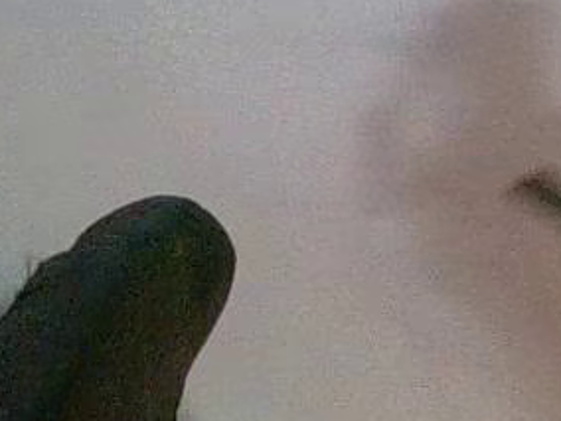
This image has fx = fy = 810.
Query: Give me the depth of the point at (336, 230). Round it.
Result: 39 cm
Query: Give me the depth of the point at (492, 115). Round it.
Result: 32 cm
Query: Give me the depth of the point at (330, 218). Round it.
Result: 39 cm
